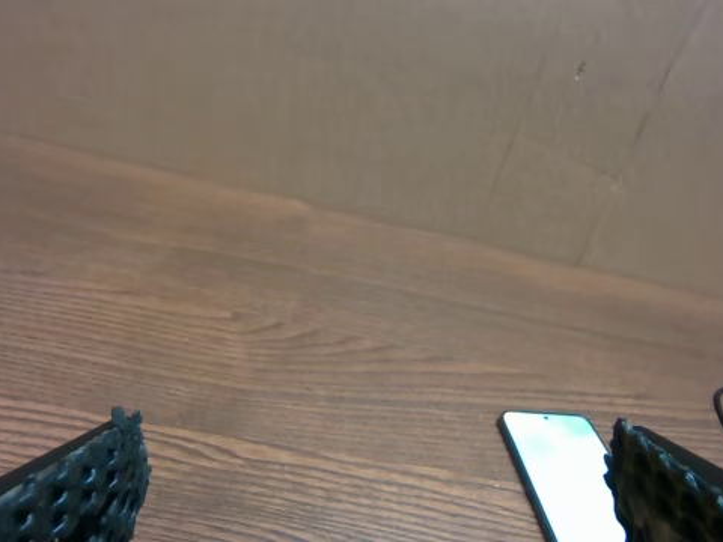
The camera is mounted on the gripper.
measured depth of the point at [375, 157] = 58.7 cm.
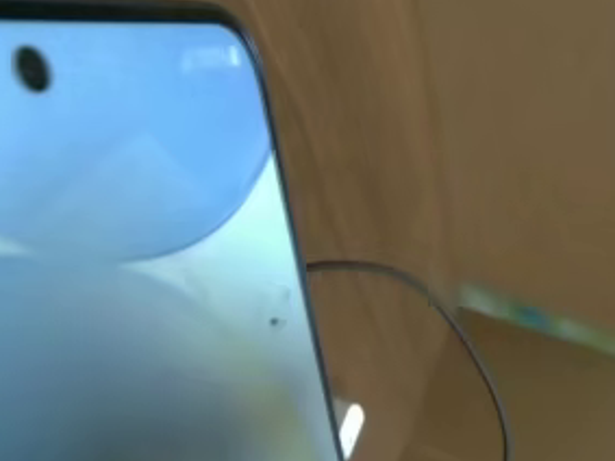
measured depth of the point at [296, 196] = 42.3 cm.
